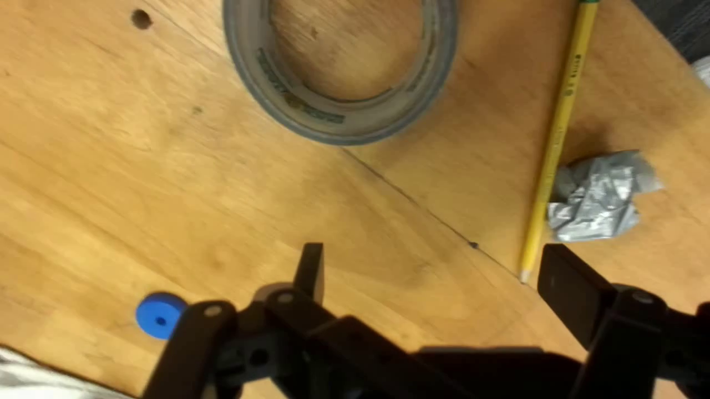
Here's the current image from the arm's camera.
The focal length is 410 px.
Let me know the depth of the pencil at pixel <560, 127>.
I'd say 21.2 centimetres.
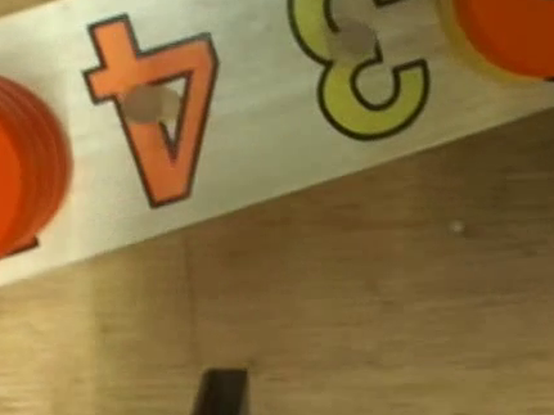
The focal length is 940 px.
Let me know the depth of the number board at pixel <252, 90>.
I'd say 20.5 centimetres.
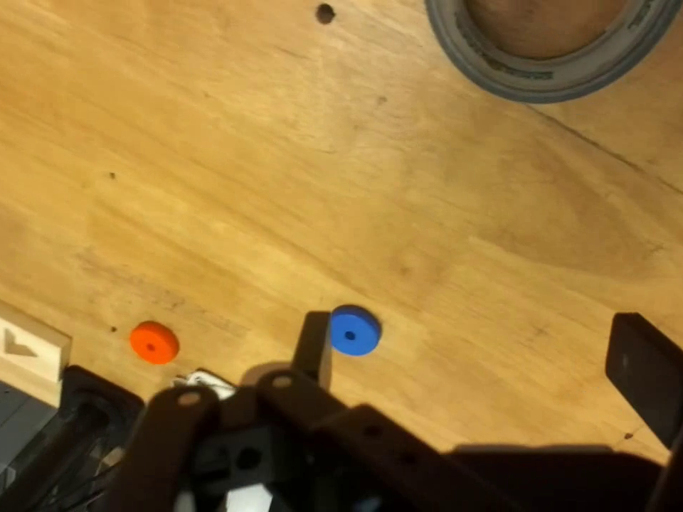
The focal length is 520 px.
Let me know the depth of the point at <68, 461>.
I'd say 46.8 centimetres.
